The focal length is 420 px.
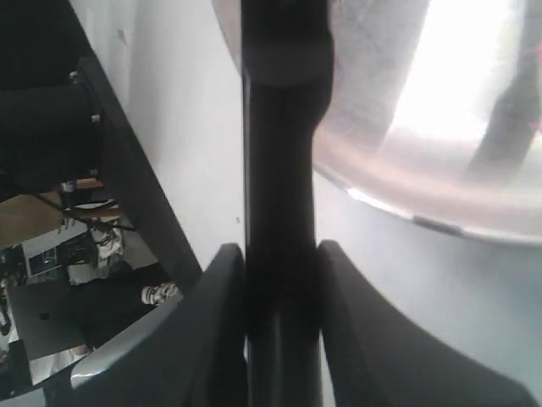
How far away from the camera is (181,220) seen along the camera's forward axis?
0.31 metres

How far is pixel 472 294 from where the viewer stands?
12.8 centimetres

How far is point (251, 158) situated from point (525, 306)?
0.284 feet

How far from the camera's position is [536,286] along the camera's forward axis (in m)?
0.11

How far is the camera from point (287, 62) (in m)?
0.10

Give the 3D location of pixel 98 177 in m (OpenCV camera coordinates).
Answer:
(-0.195, -0.008, 0.479)

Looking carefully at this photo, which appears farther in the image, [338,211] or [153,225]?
[153,225]

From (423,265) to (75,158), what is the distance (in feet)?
1.28

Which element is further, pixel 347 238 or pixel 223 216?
pixel 223 216

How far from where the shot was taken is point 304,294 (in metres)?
0.10

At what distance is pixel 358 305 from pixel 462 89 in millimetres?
76

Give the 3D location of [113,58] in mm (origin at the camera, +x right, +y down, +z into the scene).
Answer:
(-148, -119, 396)

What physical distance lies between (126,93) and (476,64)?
0.32 m

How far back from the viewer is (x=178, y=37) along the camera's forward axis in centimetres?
27.7

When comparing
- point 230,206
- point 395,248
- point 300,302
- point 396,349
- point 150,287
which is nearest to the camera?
point 396,349

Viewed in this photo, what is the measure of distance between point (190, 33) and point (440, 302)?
21.1 cm

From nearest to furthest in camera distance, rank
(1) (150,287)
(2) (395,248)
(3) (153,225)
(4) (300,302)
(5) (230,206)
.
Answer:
(4) (300,302)
(2) (395,248)
(5) (230,206)
(3) (153,225)
(1) (150,287)

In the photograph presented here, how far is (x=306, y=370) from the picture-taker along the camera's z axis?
10.4 centimetres

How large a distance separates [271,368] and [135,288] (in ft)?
7.84

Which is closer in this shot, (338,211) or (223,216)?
(338,211)

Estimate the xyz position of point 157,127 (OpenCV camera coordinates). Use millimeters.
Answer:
(-88, -45, 327)

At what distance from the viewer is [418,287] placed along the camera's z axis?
143mm

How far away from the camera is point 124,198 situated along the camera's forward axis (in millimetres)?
432
